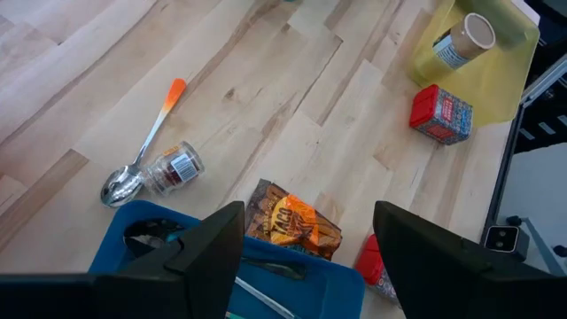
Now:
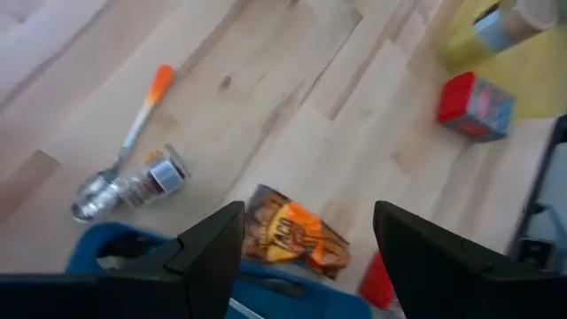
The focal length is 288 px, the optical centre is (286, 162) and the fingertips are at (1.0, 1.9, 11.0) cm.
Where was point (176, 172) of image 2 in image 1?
[192, 164]
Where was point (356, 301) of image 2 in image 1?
[352, 280]
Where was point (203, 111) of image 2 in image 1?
[211, 117]
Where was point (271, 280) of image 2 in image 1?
[274, 265]
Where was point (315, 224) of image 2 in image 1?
[311, 213]
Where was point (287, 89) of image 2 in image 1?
[282, 100]
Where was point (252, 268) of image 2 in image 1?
[256, 252]
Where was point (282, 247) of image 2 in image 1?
[282, 232]
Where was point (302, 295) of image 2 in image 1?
[302, 278]
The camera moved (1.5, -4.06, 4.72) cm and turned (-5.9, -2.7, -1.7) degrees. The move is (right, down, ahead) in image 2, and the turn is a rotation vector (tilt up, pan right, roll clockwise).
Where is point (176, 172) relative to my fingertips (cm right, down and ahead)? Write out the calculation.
In image 1: (192, 164)
Lens distortion: small
Corrected for the turn = (192, 164) rotated by (5.9, 2.7, 1.7) degrees = (207, 132)
Shift in y = 132 - 172 = -40 px
Pixels from centre = 132 - 162 = -30 px
Depth = (focal length × move down - pixels from centre × move ahead) / shift = (288 × (-4.06) - (-30) × 4.72) / (-40) = (-1169.28 - (-141.6)) / (-40) = -1027.68 / (-40) = 25.7 cm
Right of the camera = (x - centre x) × depth / focal length = (176 - 286) × 25.7 / 288 = -9.8 cm
Down from the camera = (y - centre y) × depth / focal length = (172 - 162) × 25.7 / 288 = 0.9 cm
From the fingertips = (right, down, depth) - fingertips = (-9.8, 0.9, 25.7) - (1.0, 1.9, 11.0) = (-10.8, -1.0, 14.7) cm
Between the fingers? no
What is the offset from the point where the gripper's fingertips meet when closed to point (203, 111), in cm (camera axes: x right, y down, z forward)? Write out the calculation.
In image 1: (211, 117)
Lens distortion: small
Corrected for the turn = (211, 117) rotated by (5.9, 2.7, 1.7) degrees = (226, 85)
Shift in y = 85 - 111 = -26 px
Pixels from centre = 85 - 162 = -77 px
Depth = (focal length × move down - pixels from centre × move ahead) / shift = (288 × (-4.06) - (-77) × 4.72) / (-26) = (-1169.28 - (-363.44)) / (-26) = -805.84 / (-26) = 31.0 cm
Right of the camera = (x - centre x) × depth / focal length = (203 - 286) × 31.0 / 288 = -8.9 cm
Down from the camera = (y - centre y) × depth / focal length = (111 - 162) × 31.0 / 288 = -5.5 cm
From the fingertips = (right, down, depth) - fingertips = (-8.9, -5.5, 31.0) - (1.0, 1.9, 11.0) = (-9.9, -7.4, 20.0) cm
Between the fingers? no
